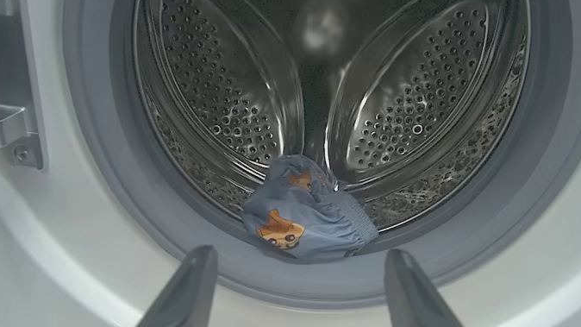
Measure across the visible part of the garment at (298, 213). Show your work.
Physical size ≈ 11.1 cm
Edges: (260, 185), (351, 253)
Apparent size = √((351 − 260)² + (253 − 185)²) = 114 px
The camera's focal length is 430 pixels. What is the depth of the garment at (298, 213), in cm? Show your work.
Depth = focal length × physical size ÷ apparent size = 430 × 11.1 ÷ 114 = 41.9 cm
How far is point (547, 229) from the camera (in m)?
0.31
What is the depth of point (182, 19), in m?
0.58
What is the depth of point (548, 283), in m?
0.34
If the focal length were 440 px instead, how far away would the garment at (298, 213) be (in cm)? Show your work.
Depth = focal length × physical size ÷ apparent size = 440 × 11.1 ÷ 114 = 42.8 cm
